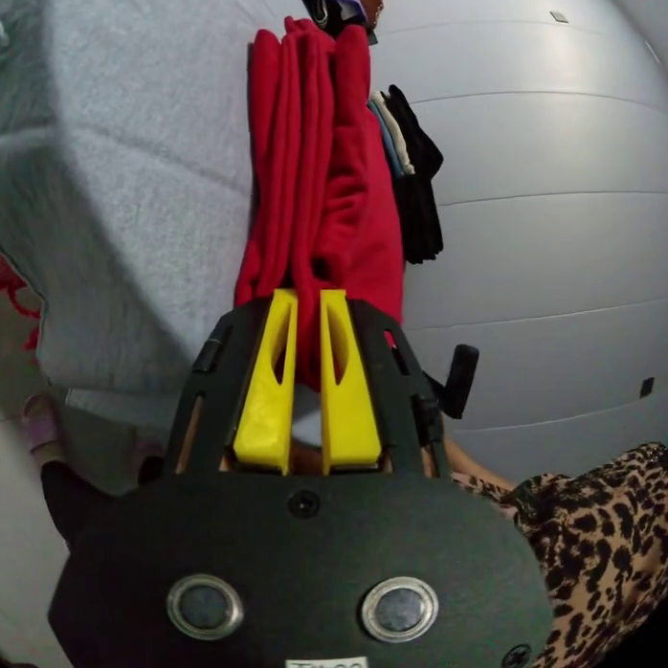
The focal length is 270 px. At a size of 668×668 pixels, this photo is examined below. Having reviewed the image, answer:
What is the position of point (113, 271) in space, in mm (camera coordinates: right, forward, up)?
(-91, 86, 23)

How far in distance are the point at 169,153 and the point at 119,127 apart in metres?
0.033

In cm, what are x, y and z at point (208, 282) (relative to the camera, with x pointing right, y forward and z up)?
(-6.9, 13.6, 2.7)

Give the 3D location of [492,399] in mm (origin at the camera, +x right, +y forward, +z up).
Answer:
(873, 1349, -379)

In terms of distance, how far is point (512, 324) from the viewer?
1231 millimetres

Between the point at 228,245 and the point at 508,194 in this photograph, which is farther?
the point at 508,194

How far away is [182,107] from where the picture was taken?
0.102 meters

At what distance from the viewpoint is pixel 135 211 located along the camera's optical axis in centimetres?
8.8

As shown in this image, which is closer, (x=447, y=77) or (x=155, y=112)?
(x=155, y=112)

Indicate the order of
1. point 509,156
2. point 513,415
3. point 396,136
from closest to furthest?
1. point 396,136
2. point 509,156
3. point 513,415

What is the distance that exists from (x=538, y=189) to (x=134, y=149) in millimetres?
1589

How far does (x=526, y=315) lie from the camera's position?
1195 millimetres

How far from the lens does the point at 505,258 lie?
1.166 meters

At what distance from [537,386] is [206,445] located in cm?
167.5

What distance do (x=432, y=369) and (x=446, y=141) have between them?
1208 mm

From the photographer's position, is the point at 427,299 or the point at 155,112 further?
the point at 427,299

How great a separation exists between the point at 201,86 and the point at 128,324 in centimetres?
15.7

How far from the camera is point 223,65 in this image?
0.126 m

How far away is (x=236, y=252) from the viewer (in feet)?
0.523

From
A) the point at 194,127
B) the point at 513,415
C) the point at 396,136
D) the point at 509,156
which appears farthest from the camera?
the point at 513,415

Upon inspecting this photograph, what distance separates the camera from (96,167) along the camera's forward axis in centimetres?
6.5

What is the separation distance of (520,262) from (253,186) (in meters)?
1.409

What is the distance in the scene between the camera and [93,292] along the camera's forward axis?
0.080 m
